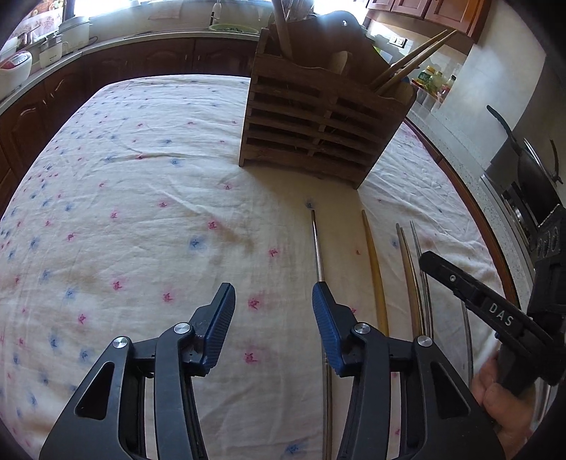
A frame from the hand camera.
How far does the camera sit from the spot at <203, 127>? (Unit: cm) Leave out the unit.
24.1
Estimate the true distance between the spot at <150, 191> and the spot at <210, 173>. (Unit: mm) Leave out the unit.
59
